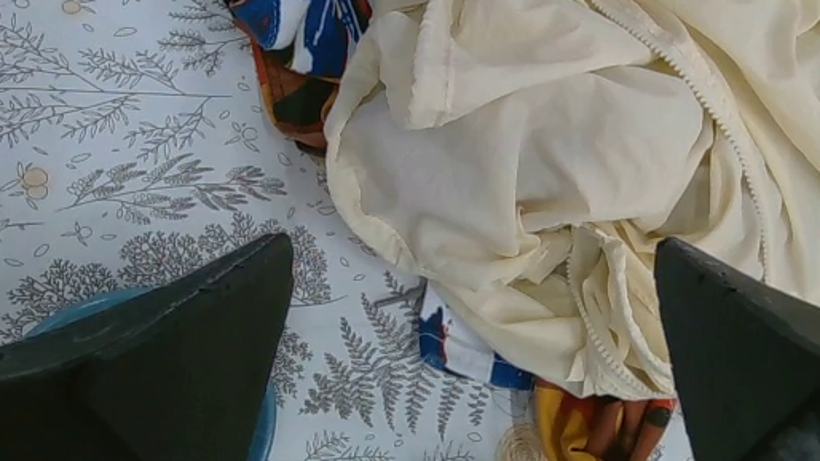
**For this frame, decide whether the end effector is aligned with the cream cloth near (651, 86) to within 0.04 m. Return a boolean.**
false

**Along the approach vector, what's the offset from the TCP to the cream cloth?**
0.139 m

